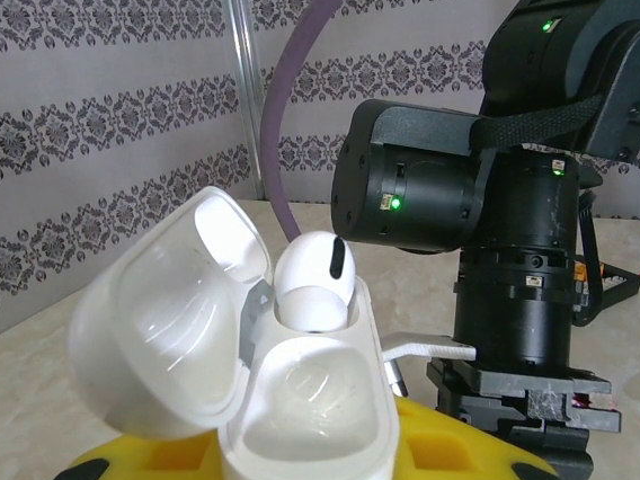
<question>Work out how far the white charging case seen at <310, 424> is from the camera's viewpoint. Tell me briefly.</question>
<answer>Its depth is about 5.8 centimeters.</answer>
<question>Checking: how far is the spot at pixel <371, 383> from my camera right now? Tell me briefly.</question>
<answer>Roughly 6.4 centimeters from the viewpoint.</answer>
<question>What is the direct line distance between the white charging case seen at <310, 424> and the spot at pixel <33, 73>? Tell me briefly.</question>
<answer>Close to 62.5 centimeters.</answer>
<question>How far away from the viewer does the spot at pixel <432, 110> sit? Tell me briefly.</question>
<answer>19.9 centimeters from the camera.</answer>
